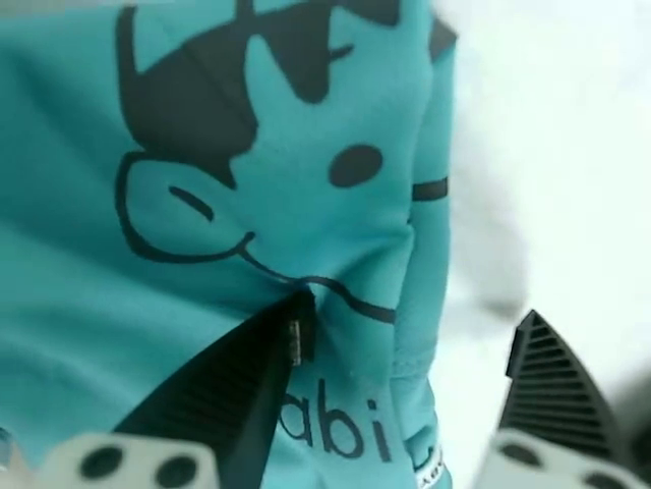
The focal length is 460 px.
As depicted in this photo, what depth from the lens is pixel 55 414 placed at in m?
0.15

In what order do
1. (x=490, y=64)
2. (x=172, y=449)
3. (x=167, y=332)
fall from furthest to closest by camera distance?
1. (x=167, y=332)
2. (x=490, y=64)
3. (x=172, y=449)

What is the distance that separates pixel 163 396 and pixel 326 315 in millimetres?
51

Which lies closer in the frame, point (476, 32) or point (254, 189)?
point (476, 32)

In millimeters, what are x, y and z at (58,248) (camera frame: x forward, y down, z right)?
(121, 1, -73)

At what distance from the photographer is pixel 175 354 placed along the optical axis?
14.0 cm

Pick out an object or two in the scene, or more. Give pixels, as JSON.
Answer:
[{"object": "crumpled teal fabric shirt", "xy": [204, 205]}]

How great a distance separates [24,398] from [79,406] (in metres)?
0.02

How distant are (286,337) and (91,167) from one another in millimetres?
62

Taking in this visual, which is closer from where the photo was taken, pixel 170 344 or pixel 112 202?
pixel 112 202

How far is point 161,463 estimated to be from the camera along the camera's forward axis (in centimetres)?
7.2

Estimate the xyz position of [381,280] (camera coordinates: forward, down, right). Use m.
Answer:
(0.119, 0.009, 0.012)

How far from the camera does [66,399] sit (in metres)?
0.15

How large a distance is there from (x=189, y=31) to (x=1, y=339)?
0.11m

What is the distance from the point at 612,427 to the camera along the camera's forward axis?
87 millimetres

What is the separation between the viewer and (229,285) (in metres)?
0.13

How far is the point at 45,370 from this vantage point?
0.463ft

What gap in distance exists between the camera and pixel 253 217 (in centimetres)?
11.6
